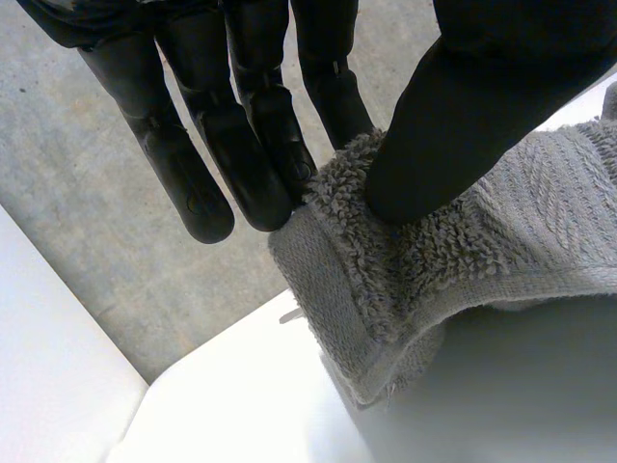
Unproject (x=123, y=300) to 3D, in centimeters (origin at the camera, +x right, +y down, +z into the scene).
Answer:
(-30.0, 10.6, 60.8)

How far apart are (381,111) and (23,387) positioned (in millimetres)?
608

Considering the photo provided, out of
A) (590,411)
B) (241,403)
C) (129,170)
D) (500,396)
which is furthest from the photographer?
(129,170)

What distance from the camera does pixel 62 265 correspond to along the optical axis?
0.585 metres

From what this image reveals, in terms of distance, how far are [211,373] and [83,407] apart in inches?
6.13

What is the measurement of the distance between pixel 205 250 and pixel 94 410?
0.863 feet

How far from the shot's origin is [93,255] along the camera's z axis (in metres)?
0.591

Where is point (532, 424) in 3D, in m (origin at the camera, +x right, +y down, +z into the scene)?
(0.116, 0.099, 0.195)

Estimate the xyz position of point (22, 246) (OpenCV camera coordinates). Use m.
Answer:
(-0.413, 0.017, 0.540)

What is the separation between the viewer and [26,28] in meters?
0.533

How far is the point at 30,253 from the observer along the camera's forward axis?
1.801 ft

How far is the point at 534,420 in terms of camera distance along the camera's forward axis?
19.7 centimetres

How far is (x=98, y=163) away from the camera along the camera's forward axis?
0.572 meters

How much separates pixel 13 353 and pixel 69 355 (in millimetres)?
79

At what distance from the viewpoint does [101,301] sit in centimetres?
60.3

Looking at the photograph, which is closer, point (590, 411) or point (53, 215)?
point (590, 411)

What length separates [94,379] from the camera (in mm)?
508

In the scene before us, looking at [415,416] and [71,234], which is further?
[71,234]

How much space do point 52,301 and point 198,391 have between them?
0.252 metres

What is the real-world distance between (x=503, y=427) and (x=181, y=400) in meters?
0.393

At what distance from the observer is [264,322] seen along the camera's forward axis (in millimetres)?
557

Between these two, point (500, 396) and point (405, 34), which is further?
point (405, 34)

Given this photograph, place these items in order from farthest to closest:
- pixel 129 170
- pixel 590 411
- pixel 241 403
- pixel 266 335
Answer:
pixel 129 170 → pixel 266 335 → pixel 241 403 → pixel 590 411
